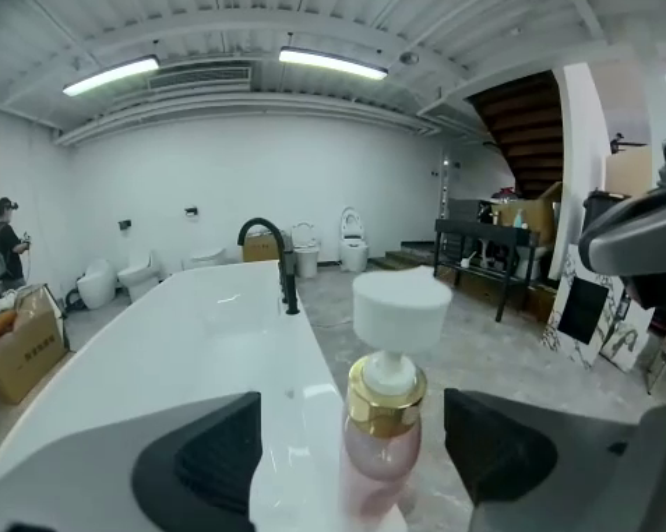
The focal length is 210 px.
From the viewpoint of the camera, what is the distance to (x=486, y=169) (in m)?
4.13

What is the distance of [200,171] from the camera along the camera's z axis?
2.72 meters

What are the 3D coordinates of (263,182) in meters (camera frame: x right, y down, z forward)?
(-1.034, -1.245, 3.026)

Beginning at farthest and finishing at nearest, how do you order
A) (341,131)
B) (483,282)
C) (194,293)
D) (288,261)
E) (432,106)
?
(341,131), (432,106), (483,282), (194,293), (288,261)

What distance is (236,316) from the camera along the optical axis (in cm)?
127.4

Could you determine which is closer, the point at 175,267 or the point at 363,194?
the point at 175,267

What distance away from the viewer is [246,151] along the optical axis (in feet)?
9.38

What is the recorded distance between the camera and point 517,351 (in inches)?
44.11

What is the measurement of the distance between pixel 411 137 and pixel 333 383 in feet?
14.35

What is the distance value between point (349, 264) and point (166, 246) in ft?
9.07

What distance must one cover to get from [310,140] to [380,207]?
159.0 cm

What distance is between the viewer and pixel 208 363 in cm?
100.7

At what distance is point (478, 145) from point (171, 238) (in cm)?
621.3

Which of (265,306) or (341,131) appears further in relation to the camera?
(341,131)

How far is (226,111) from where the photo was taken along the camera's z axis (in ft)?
8.47

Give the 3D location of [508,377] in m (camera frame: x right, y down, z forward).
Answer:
(1.053, 0.652, 0.906)

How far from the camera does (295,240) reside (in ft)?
10.21
